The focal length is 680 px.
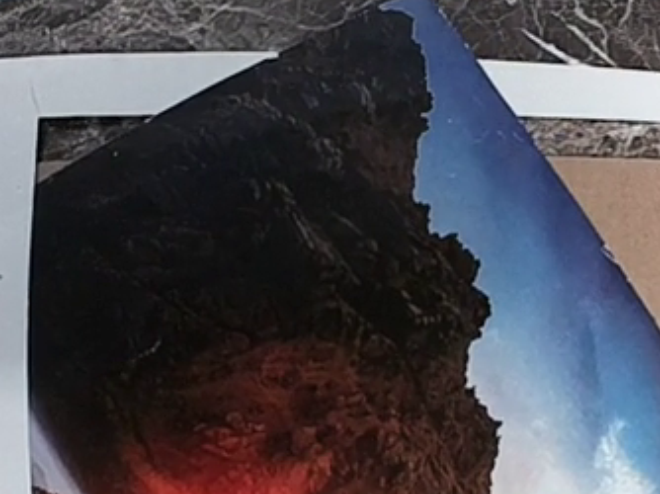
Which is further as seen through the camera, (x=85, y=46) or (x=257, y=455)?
(x=85, y=46)

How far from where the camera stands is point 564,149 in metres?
0.25

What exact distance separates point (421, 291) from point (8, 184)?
0.15 meters

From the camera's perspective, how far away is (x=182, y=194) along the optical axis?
9.05 inches

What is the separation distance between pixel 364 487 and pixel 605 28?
215mm

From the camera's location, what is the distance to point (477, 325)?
0.23 m

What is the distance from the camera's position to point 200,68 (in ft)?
0.80

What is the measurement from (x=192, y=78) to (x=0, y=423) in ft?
0.46

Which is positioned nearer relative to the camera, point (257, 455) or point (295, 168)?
point (257, 455)

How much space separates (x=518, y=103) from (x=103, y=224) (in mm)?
162

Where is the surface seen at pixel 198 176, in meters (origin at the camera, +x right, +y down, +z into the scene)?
(-0.046, -0.024, 0.232)

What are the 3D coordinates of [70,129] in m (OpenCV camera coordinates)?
(-0.095, -0.042, 0.232)

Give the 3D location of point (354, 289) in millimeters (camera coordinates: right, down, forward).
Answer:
(8, 14, 228)

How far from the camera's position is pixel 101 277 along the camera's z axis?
8.66 inches

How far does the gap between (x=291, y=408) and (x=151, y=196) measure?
0.09 m

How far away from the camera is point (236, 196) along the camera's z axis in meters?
0.23

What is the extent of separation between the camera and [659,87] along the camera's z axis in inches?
10.47

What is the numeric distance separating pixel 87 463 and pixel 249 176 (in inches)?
4.38

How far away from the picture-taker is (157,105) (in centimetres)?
23.8

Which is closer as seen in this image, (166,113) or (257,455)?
(257,455)

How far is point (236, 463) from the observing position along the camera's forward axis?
20.9 centimetres
